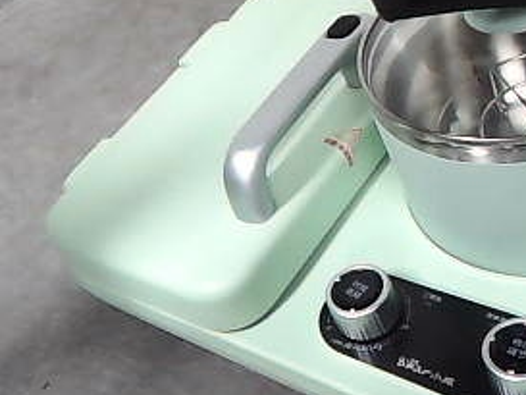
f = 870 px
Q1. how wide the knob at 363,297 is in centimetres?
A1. 3.3

